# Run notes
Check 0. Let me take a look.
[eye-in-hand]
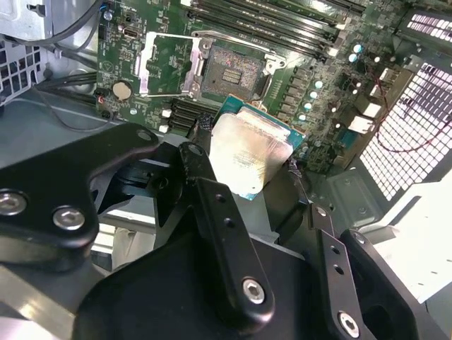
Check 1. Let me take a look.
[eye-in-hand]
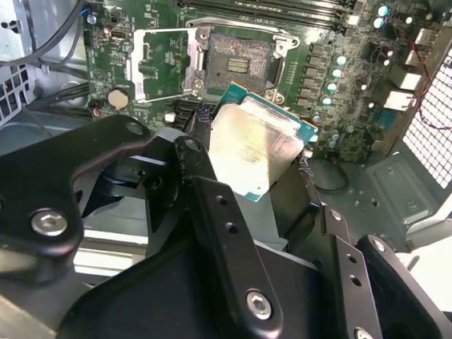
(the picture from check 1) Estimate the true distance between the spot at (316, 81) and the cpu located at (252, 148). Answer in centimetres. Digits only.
19

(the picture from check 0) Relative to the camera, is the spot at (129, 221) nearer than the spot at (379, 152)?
yes

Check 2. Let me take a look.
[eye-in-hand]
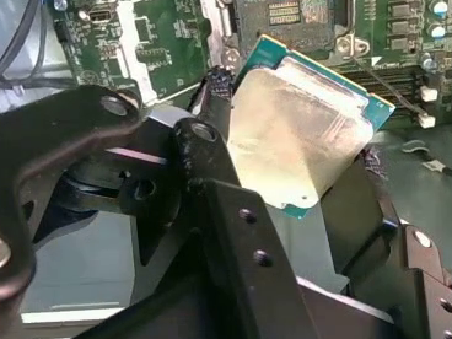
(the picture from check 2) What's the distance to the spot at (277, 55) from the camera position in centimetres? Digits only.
13

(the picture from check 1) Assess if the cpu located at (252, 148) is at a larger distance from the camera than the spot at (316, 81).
no

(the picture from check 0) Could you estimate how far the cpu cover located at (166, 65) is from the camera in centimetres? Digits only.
30

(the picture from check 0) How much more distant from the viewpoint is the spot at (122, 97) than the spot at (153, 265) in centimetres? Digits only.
25

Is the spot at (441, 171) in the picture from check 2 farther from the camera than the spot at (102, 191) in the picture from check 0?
yes

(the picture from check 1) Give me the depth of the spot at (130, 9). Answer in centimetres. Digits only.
27

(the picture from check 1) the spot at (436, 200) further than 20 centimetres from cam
yes

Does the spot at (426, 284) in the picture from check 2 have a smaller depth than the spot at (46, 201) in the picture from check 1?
no

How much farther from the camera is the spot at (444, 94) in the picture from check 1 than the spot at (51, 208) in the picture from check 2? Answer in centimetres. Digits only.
15

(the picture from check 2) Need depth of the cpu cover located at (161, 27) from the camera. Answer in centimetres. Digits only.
30

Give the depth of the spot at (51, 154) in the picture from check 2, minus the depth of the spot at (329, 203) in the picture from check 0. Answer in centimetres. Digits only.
-22

